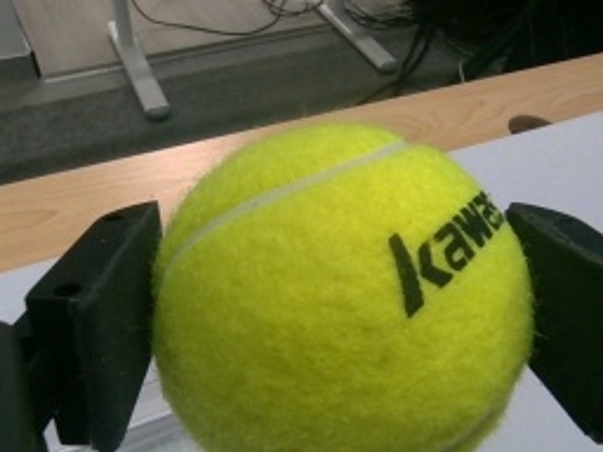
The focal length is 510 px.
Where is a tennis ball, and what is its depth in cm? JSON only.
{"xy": [342, 286], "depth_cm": 7.6}
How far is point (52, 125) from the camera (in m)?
1.444
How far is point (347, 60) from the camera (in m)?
1.809
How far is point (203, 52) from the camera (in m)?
1.753
